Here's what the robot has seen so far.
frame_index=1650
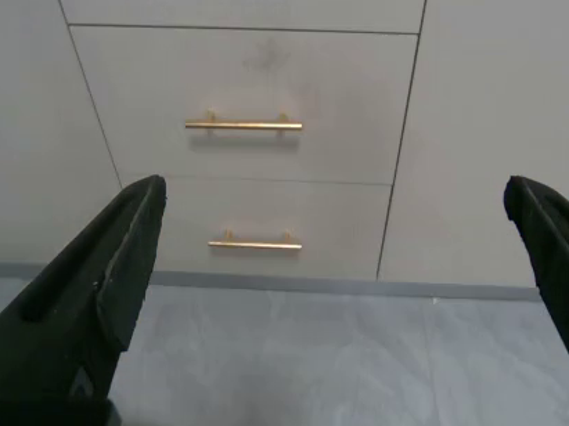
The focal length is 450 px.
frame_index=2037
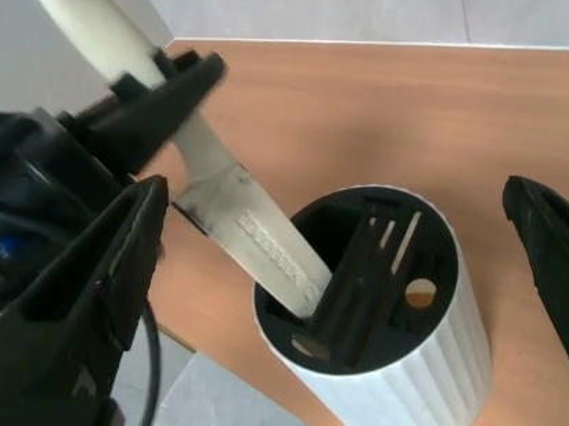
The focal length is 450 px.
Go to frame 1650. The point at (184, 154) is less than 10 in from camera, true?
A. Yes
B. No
B
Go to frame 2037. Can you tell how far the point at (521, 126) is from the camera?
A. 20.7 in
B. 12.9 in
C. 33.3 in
A
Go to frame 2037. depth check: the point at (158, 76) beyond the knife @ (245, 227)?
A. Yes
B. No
B
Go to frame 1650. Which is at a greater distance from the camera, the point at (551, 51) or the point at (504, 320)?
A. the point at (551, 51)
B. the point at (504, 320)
B
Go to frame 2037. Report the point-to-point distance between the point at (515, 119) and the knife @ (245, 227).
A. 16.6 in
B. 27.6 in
A
